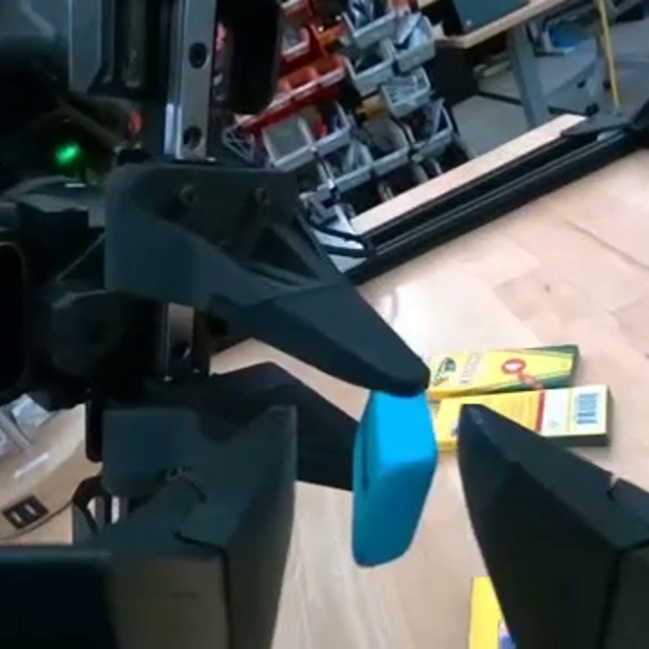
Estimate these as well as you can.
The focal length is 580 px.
what depth is the blue eraser at <395, 447> at -> 104 mm, roughly.
Measure longest side of the blue eraser at <395, 447>. -> Probably 30 mm.
